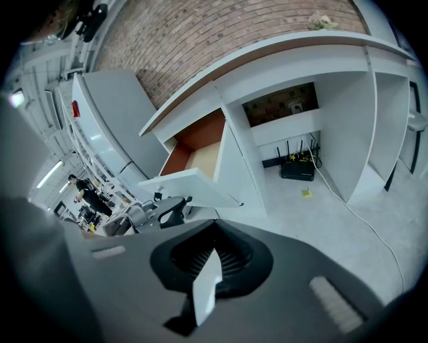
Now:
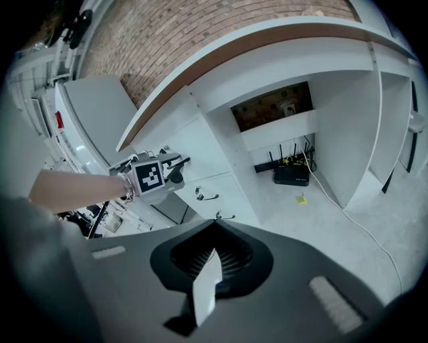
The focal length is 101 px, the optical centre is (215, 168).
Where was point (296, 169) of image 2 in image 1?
[302, 165]
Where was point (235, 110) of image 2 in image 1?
[246, 107]
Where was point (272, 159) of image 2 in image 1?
[279, 155]
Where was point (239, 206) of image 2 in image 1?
[249, 192]
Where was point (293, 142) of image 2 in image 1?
[299, 139]
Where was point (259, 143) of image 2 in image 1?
[267, 138]
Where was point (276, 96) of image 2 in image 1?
[284, 95]
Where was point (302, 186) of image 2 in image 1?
[308, 181]
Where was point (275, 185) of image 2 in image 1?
[282, 179]
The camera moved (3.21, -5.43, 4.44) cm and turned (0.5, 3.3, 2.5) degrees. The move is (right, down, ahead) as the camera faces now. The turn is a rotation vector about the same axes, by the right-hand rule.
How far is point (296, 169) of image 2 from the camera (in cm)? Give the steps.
Match in image 1: (302, 165)
Lens distortion: too large to triangulate
Estimated depth ≈ 63.2 cm
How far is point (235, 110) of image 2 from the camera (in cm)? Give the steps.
Match in image 1: (246, 107)
Lens distortion: too large to triangulate
Estimated depth ≈ 63.5 cm
